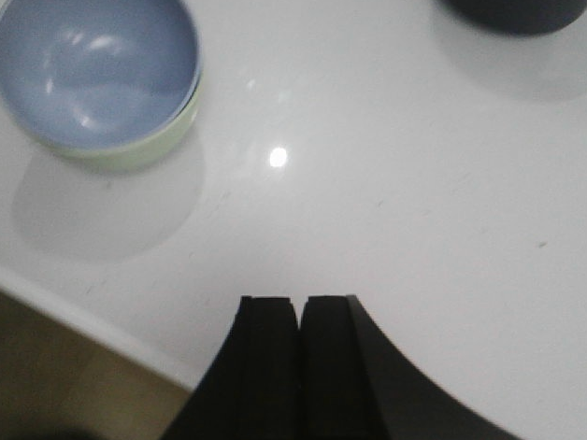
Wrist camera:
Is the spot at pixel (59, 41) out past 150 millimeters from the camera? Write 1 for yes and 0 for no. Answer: 1
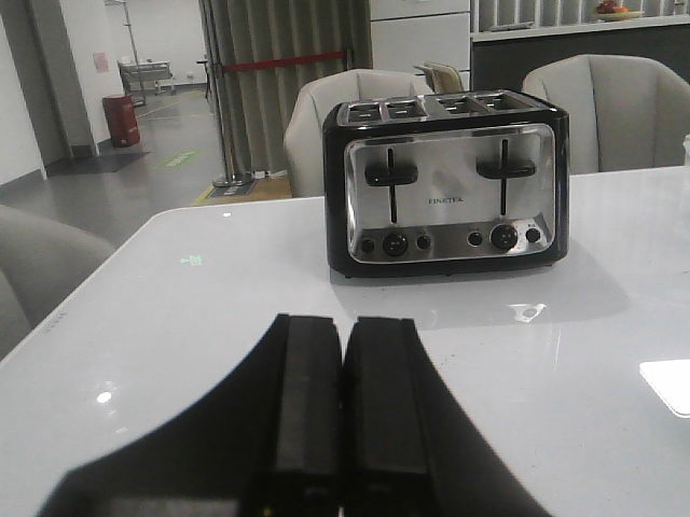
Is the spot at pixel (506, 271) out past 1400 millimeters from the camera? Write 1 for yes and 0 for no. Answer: 0
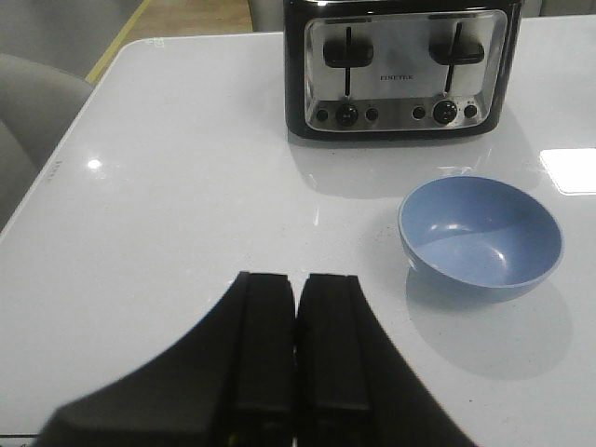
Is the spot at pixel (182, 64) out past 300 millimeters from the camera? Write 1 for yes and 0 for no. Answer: 1
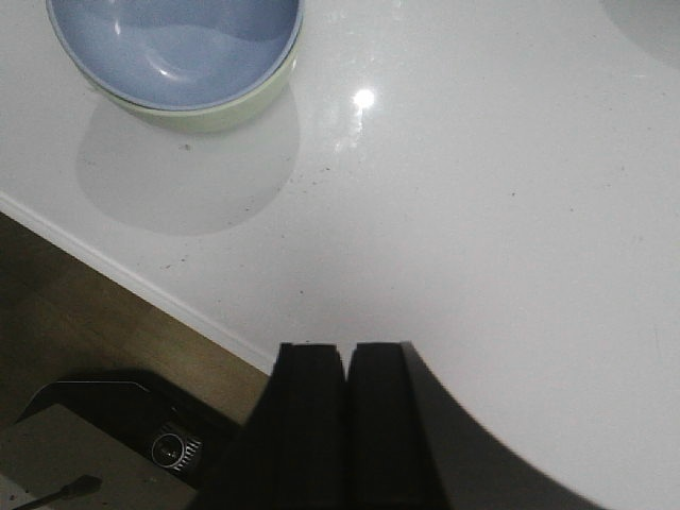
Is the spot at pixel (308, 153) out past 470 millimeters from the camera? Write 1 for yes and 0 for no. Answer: 0
